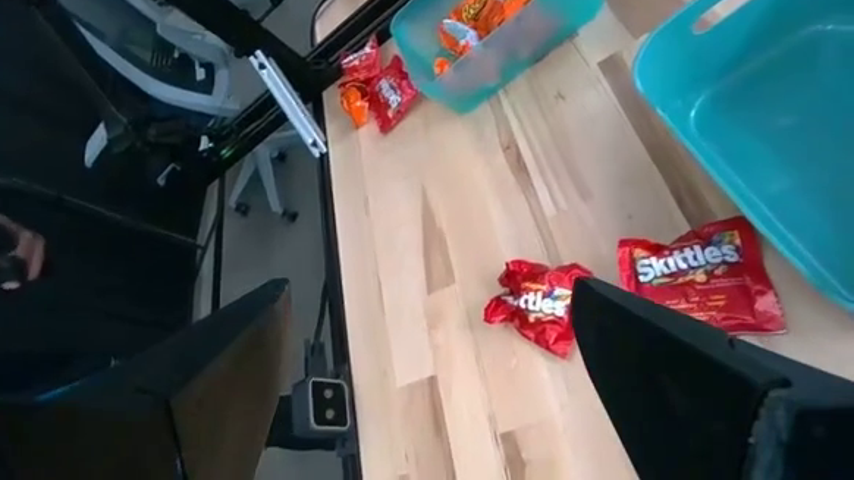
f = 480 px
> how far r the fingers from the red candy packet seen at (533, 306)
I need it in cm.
26.0 cm
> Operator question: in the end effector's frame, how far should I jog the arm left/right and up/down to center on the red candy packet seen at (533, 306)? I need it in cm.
right 9.1 cm and down 12.8 cm
